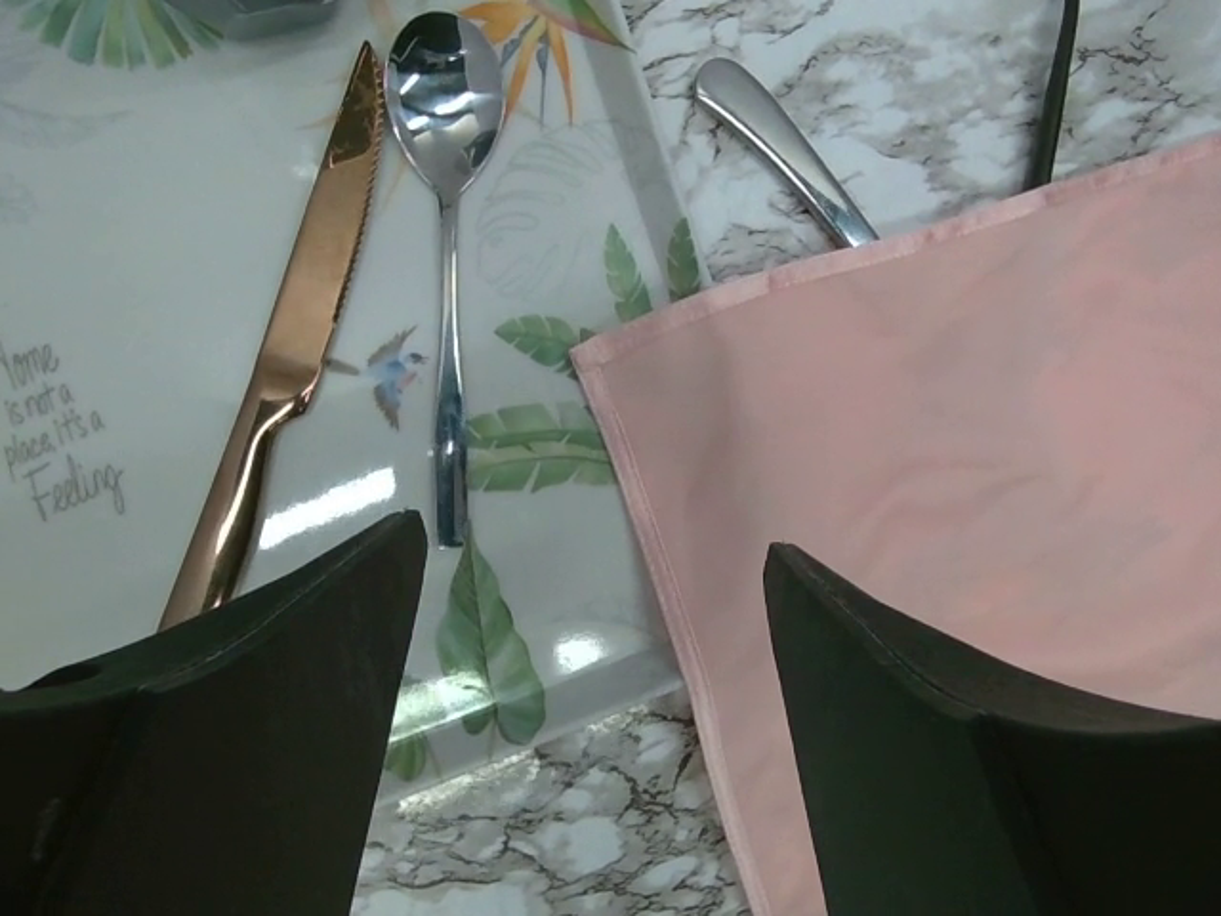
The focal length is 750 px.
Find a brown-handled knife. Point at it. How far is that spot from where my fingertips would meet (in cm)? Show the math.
Where the fingertips would meet: pixel (583, 561), depth ≈ 14.9 cm
Brown-handled knife: pixel (311, 287), depth ≈ 23.7 cm
Forward = object depth − fingertip depth = 23.7 − 14.9 = 8.8 cm
Right of the fingertips ≈ -9.0 cm
Down from the fingertips ≈ -7.6 cm
Straight-line distance = √(forward² + right² + down²) = √(8.8² + (-9.0)² + (-7.6)²) = 14.7 cm
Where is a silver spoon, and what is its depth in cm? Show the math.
Pixel: (731, 94)
Edge pixels: (702, 66), (876, 240)
Apparent size = √((876 − 702)² + (240 − 66)²) = 246 px
Real size ≈ 8.6 cm
Distance from the camera = focal length × real size / apparent size = 750 × 8.6 / 246 = 26.2 cm
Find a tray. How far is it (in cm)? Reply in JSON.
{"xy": [163, 144], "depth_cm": 23.2}
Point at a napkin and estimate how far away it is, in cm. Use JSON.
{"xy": [968, 409], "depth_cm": 28.0}
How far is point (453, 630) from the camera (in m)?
0.254
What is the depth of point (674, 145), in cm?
26.0
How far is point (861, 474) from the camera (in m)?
0.277
